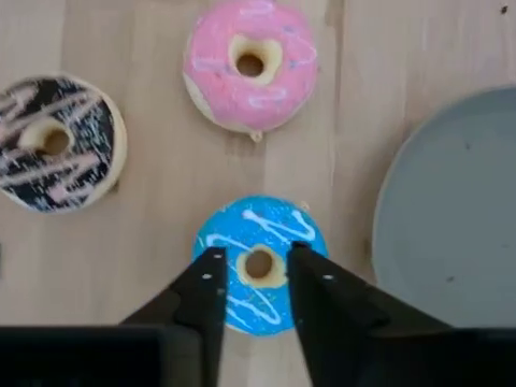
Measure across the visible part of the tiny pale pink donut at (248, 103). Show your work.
Real size ≈ 7.9 cm
Edges: (187, 47), (315, 82)
Apparent size = √((315 - 187)² + (82 - 47)²) = 133 px
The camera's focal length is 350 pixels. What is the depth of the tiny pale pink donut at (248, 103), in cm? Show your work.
Distance from the camera = focal length · real size / apparent size = 350 · 7.9 / 133 = 20.8 cm
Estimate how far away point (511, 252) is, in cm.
23.0
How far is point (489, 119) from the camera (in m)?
0.230
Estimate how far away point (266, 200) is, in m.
0.210
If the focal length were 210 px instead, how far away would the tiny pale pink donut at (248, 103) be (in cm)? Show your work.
Distance from the camera = focal length · real size / apparent size = 210 · 7.9 / 133 = 12.5 cm
